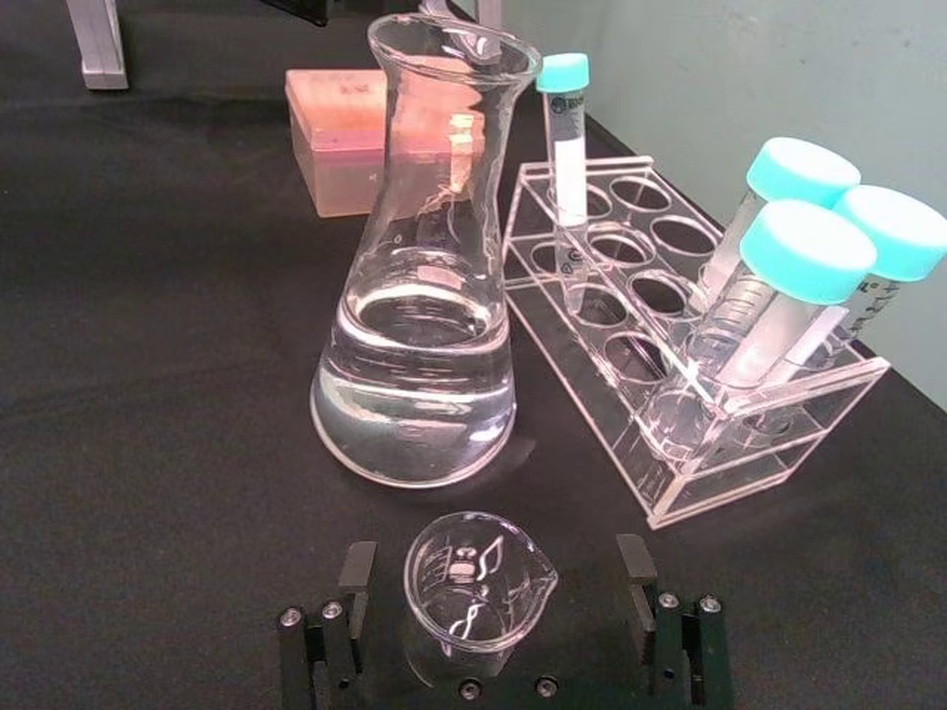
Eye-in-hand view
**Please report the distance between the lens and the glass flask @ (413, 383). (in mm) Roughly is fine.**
202

